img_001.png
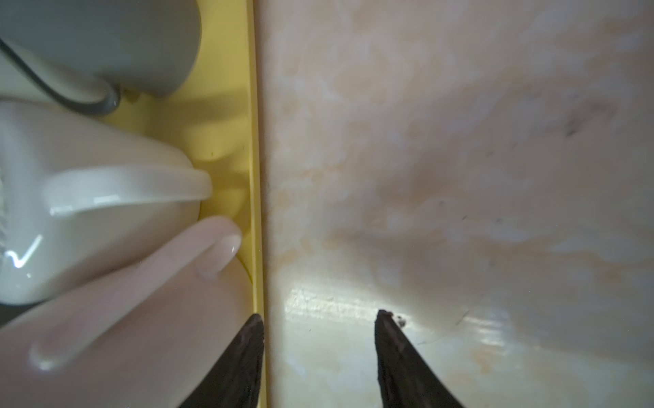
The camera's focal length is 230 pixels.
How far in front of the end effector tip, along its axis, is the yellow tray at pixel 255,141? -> About 0.085 m.
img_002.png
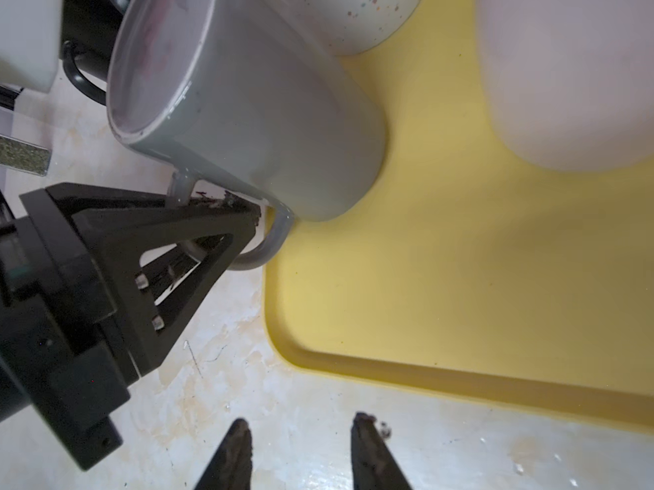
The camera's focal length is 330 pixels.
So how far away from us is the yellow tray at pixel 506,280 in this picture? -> About 0.152 m.
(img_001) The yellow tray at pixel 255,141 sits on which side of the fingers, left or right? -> Left.
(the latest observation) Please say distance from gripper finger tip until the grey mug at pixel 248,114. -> About 0.102 m.
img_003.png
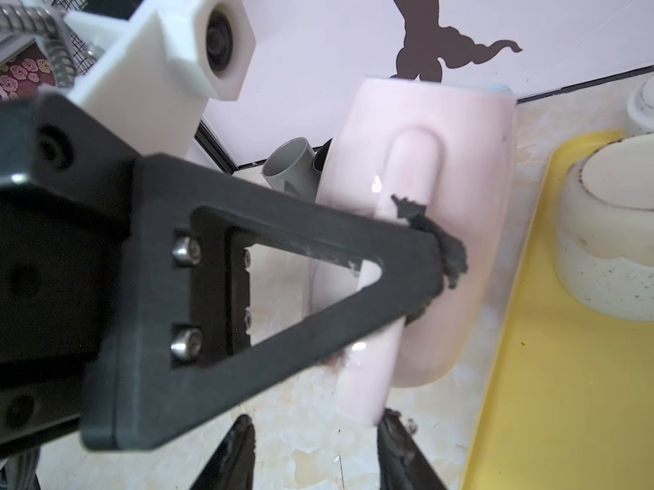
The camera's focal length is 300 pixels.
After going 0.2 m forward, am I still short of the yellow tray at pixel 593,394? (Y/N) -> N.
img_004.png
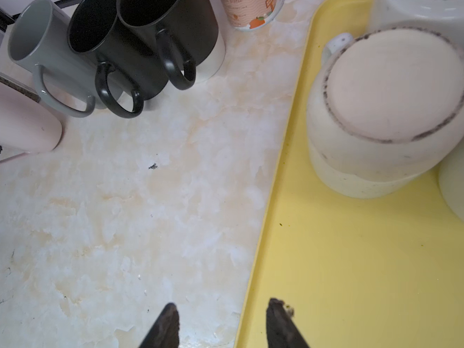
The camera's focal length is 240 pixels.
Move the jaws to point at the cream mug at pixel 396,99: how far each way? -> 0.096 m right; 0.066 m up.
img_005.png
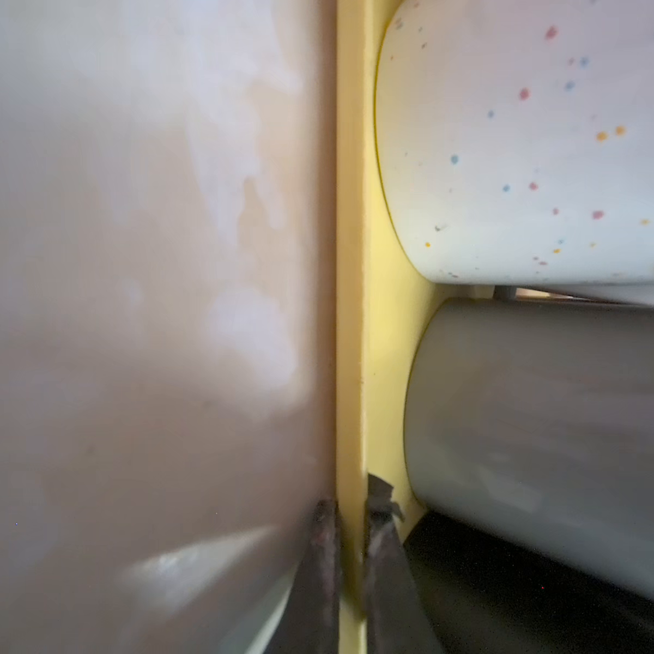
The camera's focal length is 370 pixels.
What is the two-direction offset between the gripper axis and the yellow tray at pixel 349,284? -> 0.002 m right; 0.053 m up.
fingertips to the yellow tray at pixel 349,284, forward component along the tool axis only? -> About 0.022 m.
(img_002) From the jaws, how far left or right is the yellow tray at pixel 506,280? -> 0.096 m right.
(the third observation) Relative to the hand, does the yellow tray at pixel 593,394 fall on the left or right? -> Right.
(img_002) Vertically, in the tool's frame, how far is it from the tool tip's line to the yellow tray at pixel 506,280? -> 0.004 m up.
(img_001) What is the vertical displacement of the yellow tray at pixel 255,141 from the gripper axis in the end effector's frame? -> 0.049 m up.
